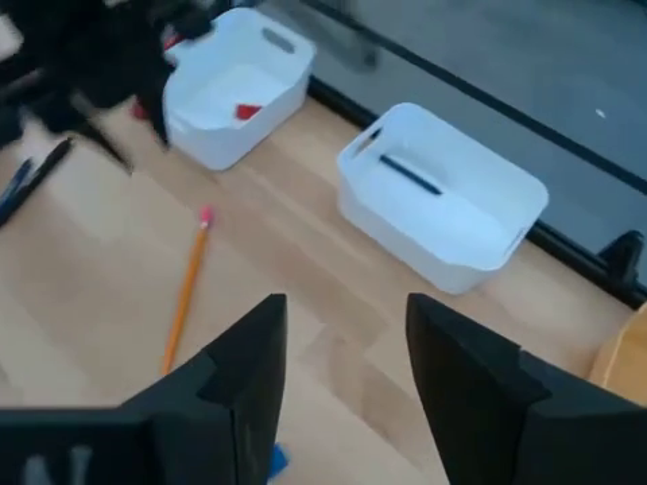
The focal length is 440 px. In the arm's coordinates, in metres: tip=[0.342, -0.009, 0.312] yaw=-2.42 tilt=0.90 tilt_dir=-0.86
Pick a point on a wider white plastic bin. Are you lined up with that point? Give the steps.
Wider white plastic bin: at (454, 231)
Spot straight below the gripper: (325, 450)
Gap right in the picture ≈ 0.154 m
Gap up in the picture ≈ 0.234 m
Picture right, in the arm's axes = (cos(yaw), sin(yaw)) = (cos(-2.42), sin(-2.42)) = (-0.751, -0.661)
Picture up, in the arm's axes = (-sin(yaw), cos(yaw)) = (0.661, -0.751)
Move = gap right * picture right + gap up * picture up = 0.154 * (-0.751, -0.661) + 0.234 * (0.661, -0.751) = (0.039, -0.278) m
Goal = tip + move = (0.342, -0.009) + (0.039, -0.278) = (0.381, -0.287) m
Distance to move = sqrt(0.039^2 + (-0.278)^2) = 0.281 m
Lined up (within 0.02 m)? 0.281 >= 0.02, so no
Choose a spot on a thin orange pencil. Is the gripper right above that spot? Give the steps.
Thin orange pencil: at (185, 295)
Spot straight below the gripper: (325, 450)
Gap right in the picture ≈ -0.145 m
Gap up in the picture ≈ 0.145 m
Picture right, in the arm's axes = (cos(yaw), sin(yaw)) = (cos(-2.42), sin(-2.42)) = (-0.751, -0.661)
Picture up, in the arm's axes = (-sin(yaw), cos(yaw)) = (0.661, -0.751)
Move = gap right * picture right + gap up * picture up = -0.145 * (-0.751, -0.661) + 0.145 * (0.661, -0.751) = (0.205, -0.013) m
Goal = tip + move = (0.342, -0.009) + (0.205, -0.013) = (0.547, -0.022) m
Distance to move = sqrt(0.205^2 + (-0.013)^2) = 0.205 m
Lined up (within 0.02 m)? 0.205 >= 0.02, so no
